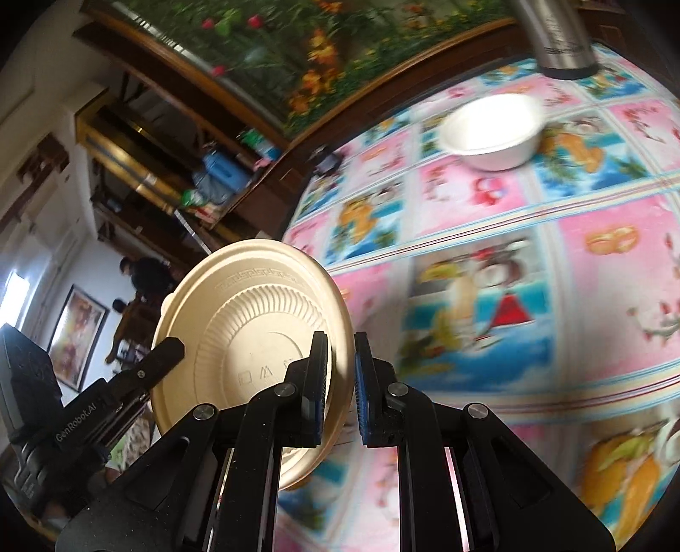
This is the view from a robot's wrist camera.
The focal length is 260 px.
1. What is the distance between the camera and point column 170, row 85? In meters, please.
1.006
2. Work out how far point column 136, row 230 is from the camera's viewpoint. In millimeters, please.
2818
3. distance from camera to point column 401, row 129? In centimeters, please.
41.7
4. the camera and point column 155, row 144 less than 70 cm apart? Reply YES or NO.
NO
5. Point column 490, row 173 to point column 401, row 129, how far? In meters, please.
0.260
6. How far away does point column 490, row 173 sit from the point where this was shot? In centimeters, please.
22.1
